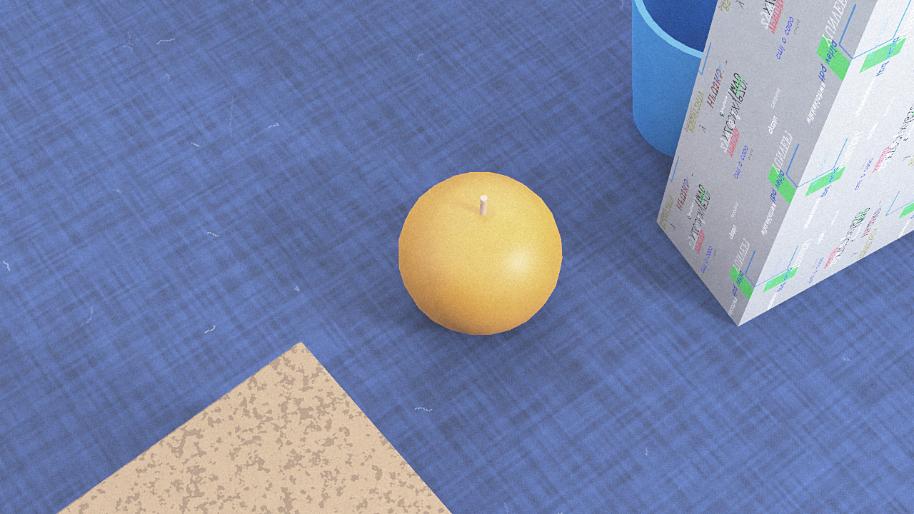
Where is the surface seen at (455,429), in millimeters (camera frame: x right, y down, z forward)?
(0, 66, 520)

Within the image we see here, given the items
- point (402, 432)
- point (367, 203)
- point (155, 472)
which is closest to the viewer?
point (155, 472)

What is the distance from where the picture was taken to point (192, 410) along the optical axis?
20.53 inches

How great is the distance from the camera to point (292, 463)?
423mm

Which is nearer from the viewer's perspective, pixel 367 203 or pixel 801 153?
pixel 801 153

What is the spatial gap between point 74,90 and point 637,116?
24.5 cm

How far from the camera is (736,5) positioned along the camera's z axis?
1.448ft

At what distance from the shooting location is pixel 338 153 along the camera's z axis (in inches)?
22.97

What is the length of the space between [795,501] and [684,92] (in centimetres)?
16.3

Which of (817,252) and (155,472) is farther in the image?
(817,252)

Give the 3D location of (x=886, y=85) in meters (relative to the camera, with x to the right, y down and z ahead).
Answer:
(0.135, -0.054, 0.429)

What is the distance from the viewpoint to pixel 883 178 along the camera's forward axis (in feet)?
1.633

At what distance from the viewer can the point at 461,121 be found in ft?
1.947

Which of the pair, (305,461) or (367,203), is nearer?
(305,461)

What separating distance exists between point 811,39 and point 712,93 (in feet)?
0.228

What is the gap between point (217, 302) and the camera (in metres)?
0.545

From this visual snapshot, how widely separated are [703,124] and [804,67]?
7.6 centimetres

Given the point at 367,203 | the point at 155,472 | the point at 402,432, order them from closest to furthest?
the point at 155,472 → the point at 402,432 → the point at 367,203

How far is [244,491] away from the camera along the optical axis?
41.8 centimetres

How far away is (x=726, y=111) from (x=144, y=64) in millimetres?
268

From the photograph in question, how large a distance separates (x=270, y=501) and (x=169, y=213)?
0.187 m

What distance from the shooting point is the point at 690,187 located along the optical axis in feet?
1.728

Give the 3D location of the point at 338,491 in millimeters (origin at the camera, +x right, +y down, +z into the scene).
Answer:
(-36, 72, 418)
